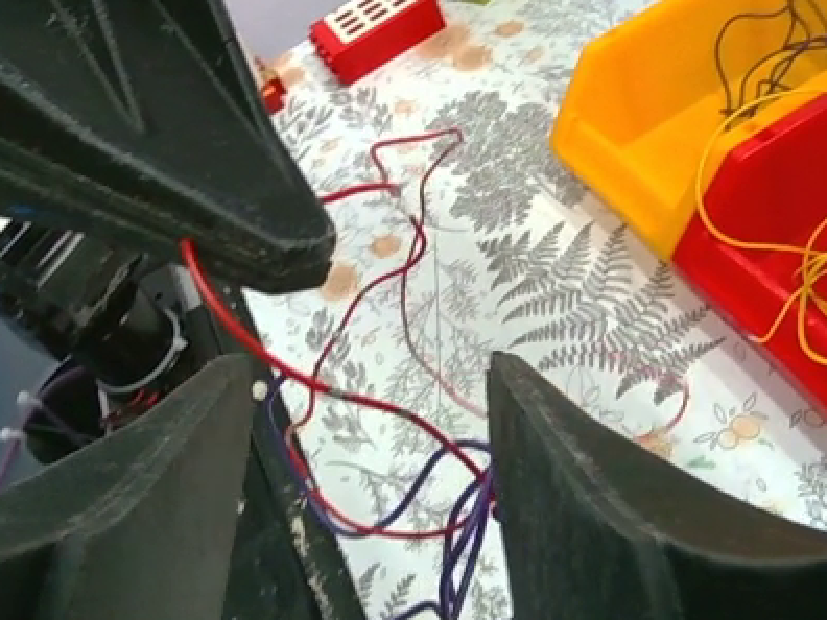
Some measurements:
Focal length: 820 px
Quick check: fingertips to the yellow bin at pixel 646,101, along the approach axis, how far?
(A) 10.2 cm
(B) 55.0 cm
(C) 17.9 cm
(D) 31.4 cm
D

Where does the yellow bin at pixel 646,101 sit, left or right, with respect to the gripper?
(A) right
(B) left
A

